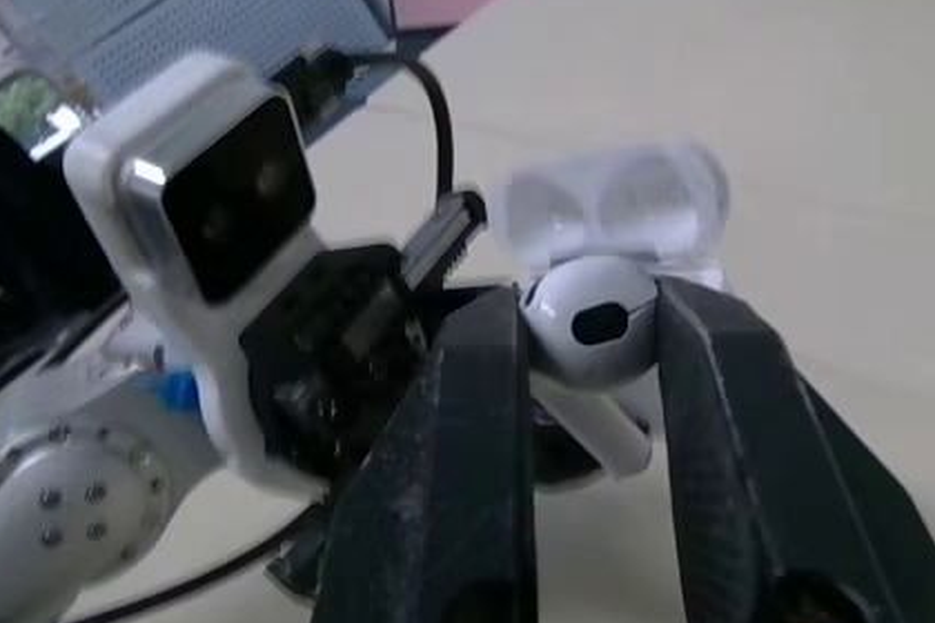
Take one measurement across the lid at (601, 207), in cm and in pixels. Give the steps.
True size ≈ 3.2 cm
Endpoints: (490, 215), (727, 200)
Size in the image = √((727 - 490)² + (215 - 200)²) = 237 px
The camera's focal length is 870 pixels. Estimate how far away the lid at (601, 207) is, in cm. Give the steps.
Distance = focal length × true size / size in the image = 870 × 3.2 / 237 = 11.7 cm
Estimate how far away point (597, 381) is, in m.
0.098
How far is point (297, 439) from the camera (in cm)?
21.7
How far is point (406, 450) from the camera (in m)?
0.070
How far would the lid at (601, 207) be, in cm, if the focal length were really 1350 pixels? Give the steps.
Distance = focal length × true size / size in the image = 1350 × 3.2 / 237 = 18.2 cm
